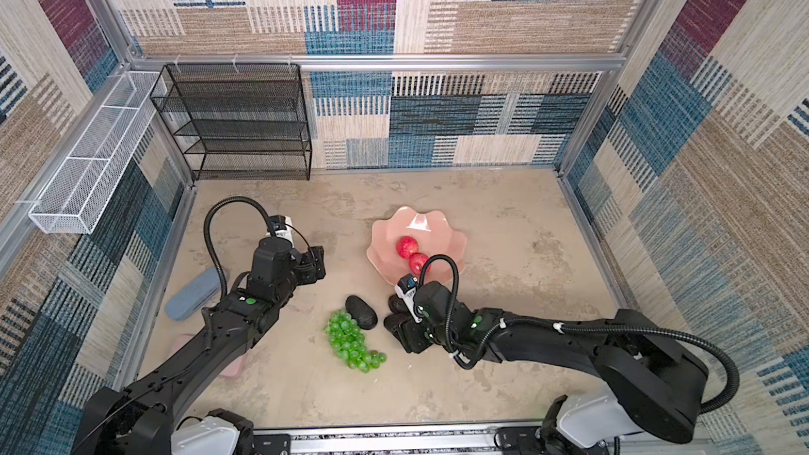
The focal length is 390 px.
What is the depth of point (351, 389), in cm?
82.4
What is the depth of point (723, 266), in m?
0.72
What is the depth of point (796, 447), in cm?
61.2
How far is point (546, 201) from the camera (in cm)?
116.2
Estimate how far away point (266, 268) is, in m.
0.64
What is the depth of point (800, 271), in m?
0.59
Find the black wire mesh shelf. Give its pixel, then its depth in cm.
(233, 121), 112.3 cm
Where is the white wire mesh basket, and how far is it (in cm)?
(71, 198), 71.8 cm
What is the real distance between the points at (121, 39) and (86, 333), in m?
0.65
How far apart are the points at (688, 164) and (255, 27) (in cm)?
97.6
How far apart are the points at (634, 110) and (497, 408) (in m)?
0.76
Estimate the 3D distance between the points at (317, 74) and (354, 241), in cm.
45.2
